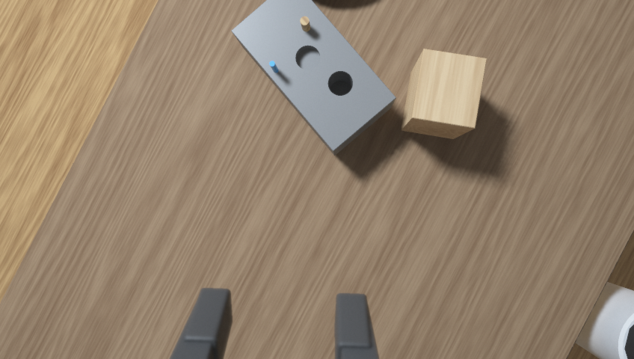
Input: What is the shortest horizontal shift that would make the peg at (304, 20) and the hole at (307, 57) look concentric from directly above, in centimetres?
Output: 3
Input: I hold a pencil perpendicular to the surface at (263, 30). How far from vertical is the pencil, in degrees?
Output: 0
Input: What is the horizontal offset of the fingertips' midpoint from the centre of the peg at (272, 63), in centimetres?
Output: 16
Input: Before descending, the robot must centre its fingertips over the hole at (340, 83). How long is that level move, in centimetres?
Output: 14
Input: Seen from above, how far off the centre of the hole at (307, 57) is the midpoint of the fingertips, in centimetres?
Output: 17
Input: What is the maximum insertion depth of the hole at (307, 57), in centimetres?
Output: 1
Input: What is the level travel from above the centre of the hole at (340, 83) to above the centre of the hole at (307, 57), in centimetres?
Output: 4
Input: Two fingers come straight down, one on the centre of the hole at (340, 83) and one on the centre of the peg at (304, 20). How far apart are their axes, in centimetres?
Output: 7
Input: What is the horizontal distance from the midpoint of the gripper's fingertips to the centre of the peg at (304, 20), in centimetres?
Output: 20
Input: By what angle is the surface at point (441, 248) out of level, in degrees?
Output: 0
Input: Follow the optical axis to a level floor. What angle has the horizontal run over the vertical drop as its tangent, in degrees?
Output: 4
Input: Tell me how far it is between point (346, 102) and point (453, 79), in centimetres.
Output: 10
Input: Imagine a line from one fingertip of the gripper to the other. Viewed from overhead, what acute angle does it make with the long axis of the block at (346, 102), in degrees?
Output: 48
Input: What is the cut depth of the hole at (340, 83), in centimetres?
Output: 4
